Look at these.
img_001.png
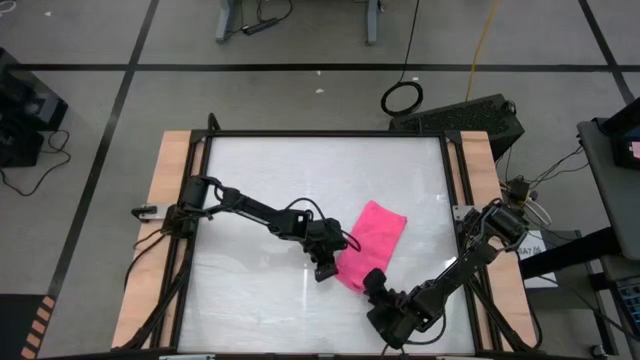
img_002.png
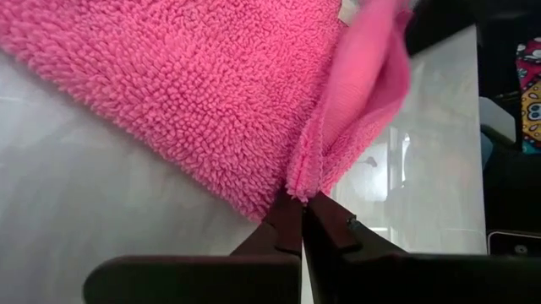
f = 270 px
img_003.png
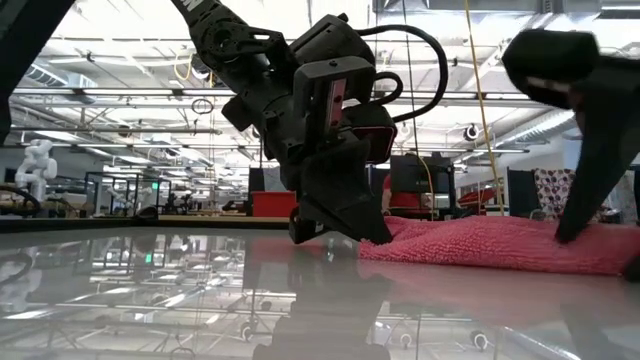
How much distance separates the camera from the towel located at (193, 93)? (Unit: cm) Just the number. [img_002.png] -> 10.4
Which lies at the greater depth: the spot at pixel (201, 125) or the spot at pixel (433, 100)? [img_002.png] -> spot at pixel (433, 100)
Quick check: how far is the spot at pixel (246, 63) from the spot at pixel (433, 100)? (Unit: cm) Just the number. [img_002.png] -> 15.5
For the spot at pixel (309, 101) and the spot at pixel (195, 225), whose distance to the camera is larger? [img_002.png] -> spot at pixel (309, 101)
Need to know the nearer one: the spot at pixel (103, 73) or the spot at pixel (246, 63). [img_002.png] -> spot at pixel (103, 73)
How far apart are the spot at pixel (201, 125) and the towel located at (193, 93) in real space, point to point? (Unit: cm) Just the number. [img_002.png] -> 1.3
